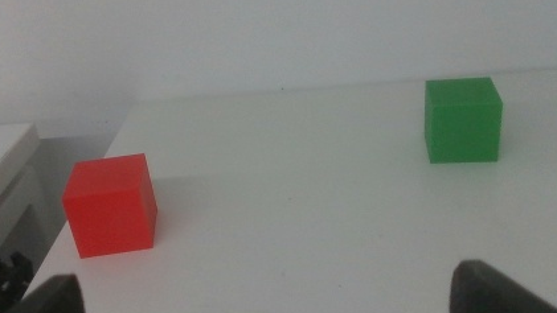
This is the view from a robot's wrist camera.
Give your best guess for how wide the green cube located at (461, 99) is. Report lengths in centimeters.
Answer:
5.5
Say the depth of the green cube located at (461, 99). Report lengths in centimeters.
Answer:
46.2
